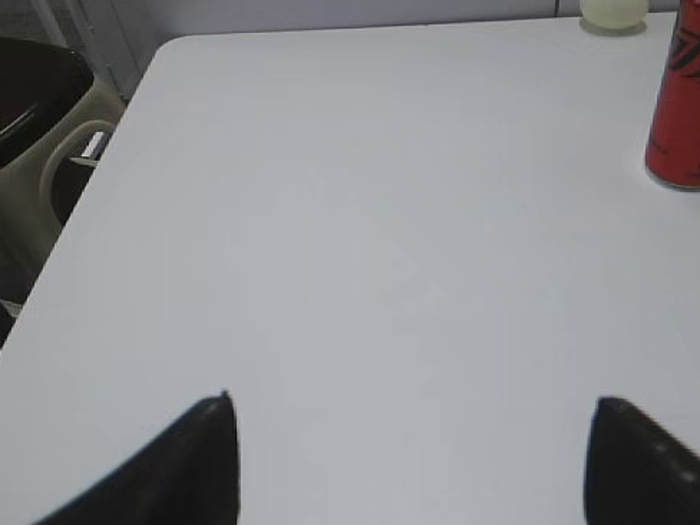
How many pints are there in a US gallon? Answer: Eight pints
From this vantage point, how far off is the chair seen at (0, 121)? No need to be exact. Spell it out. Answer: Thirty-five inches
Which has the larger depth value, point (591, 353) or point (215, 125)? Answer: Point (215, 125)
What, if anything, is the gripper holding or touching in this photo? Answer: The gripper isn't visibly holding or touching anything.
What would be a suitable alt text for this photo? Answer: A mostly bare white tabletop with a red can at the right edge, seen from a gripper's camera.
Could you estimate how far point (136, 497) is from the camera? No need to be exact. Spell it out. Answer: Three inches
Checking: how far is point (326, 220) from my camera right now? No need to be exact. Spell it out. Answer: Twenty inches
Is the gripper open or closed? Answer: The gripper is open, with its two dark fingers spread apart.
